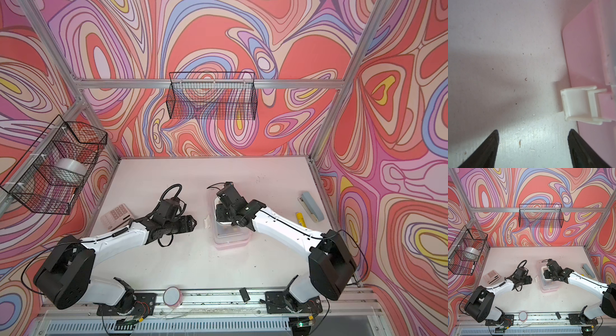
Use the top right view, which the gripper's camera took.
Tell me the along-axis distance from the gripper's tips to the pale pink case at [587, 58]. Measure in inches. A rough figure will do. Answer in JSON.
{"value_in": 3}
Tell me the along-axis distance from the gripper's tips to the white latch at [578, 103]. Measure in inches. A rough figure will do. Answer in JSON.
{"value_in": 2}
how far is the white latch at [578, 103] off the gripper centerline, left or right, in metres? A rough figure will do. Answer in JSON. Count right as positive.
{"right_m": 0.07}
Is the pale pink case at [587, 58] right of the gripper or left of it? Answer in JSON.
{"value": "right"}
